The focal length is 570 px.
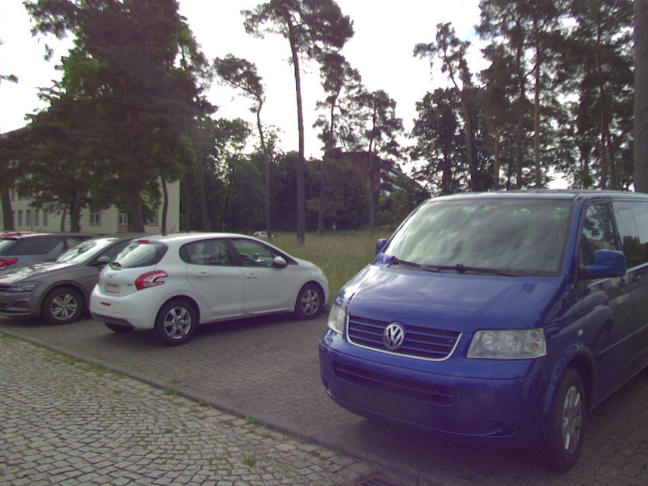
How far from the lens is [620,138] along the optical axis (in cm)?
5022

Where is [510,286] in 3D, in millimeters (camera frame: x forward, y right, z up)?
(3711, 1226, -278)

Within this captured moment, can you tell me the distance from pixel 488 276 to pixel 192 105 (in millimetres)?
27497

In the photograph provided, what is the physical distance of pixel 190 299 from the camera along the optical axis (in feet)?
26.5

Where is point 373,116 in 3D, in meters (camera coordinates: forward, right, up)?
(61.77, 5.41, 13.48)

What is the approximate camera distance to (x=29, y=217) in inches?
3113

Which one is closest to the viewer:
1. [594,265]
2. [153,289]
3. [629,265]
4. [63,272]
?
[594,265]

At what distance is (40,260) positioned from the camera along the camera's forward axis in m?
10.5

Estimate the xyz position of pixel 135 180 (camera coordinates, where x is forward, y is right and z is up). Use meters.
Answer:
(25.88, -8.54, 2.77)

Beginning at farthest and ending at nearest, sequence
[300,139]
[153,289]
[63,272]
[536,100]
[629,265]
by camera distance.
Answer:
[536,100]
[300,139]
[63,272]
[153,289]
[629,265]

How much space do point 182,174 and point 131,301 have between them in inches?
1319

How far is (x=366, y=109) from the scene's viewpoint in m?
62.5

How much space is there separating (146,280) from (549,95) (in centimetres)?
3696

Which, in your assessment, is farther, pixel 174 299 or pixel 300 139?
pixel 300 139

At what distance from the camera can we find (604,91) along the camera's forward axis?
41670 mm

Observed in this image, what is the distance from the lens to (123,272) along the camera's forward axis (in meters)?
7.76

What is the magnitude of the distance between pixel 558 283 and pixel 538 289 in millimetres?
205

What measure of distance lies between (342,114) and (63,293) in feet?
190

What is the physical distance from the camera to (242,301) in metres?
8.54

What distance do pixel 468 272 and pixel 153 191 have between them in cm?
3806

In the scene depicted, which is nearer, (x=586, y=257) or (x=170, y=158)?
(x=586, y=257)

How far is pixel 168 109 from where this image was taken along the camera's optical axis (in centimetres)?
2628

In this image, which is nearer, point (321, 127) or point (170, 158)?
point (170, 158)
